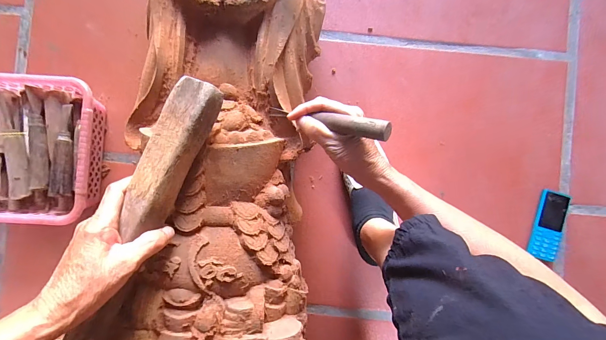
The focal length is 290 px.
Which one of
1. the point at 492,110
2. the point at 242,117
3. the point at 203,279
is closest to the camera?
the point at 203,279

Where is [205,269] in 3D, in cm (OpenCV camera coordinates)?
(-11.0, 11.4, 32.9)

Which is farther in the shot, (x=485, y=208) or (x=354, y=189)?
(x=485, y=208)

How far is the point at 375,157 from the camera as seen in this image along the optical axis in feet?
1.11

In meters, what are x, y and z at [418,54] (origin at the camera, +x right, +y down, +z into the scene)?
(0.221, -0.221, 0.553)

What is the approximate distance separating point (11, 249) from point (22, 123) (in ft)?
0.83

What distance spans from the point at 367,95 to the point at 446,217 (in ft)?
1.01

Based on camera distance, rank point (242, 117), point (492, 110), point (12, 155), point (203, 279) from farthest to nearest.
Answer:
point (492, 110), point (12, 155), point (242, 117), point (203, 279)

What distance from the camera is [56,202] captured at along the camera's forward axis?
0.50 metres

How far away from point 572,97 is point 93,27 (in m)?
0.93

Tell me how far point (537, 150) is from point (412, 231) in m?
0.43

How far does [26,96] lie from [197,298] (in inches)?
18.02

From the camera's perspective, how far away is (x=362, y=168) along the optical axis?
1.115 feet

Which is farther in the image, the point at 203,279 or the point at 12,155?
the point at 12,155

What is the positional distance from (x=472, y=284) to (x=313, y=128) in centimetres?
21.7

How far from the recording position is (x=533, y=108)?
540 millimetres

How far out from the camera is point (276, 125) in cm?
40.5

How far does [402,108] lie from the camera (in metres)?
0.55

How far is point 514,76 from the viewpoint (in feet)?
1.76

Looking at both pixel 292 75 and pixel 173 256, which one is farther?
pixel 292 75

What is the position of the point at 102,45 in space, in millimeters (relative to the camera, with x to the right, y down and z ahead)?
(-386, -240, 558)

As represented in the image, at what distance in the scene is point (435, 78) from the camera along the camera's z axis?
0.55 m

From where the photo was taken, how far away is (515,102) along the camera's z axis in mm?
534
